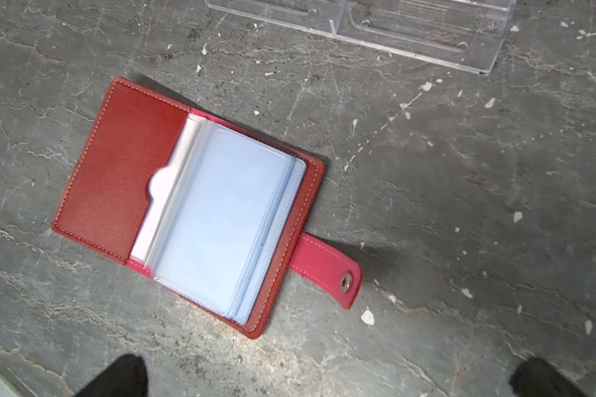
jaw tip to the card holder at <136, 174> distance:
20 centimeters
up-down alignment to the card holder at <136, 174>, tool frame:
3 centimeters down
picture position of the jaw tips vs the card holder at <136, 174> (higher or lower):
lower
